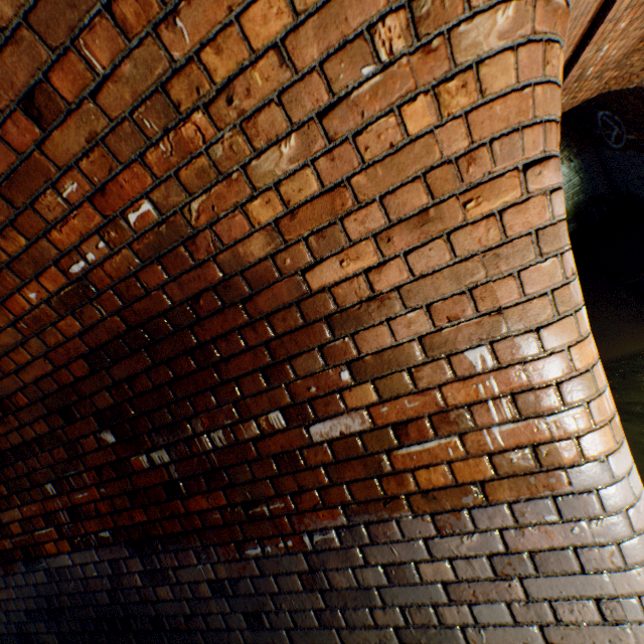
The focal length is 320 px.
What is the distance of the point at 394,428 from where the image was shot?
1.18m

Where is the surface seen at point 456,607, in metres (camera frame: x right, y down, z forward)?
(0.51, 1.09, 1.23)

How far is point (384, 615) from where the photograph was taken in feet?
4.40

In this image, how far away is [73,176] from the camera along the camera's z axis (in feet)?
3.51

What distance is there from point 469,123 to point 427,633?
1829 mm

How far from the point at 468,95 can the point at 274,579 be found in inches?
78.9

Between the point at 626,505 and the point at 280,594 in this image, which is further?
the point at 280,594

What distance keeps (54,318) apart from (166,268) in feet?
2.19

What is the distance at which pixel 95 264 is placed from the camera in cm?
126

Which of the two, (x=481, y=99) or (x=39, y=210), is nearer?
(x=481, y=99)

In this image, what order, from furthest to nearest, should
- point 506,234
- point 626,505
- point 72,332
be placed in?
point 72,332, point 626,505, point 506,234

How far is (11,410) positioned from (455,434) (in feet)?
7.62

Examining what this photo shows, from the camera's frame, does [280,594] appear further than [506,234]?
Yes

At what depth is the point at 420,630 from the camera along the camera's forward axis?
1298 millimetres

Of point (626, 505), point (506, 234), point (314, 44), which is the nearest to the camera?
point (314, 44)

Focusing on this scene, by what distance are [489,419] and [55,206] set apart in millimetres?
1672

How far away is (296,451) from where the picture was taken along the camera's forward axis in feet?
4.40

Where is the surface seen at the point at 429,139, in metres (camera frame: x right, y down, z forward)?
(0.29, -0.50, 0.89)

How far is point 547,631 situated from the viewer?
1.13 meters

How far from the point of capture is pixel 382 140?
35.7 inches

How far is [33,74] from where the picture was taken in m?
0.90

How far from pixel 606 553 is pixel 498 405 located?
1.90 feet

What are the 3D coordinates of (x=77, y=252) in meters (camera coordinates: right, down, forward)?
(-0.94, -0.27, 1.24)
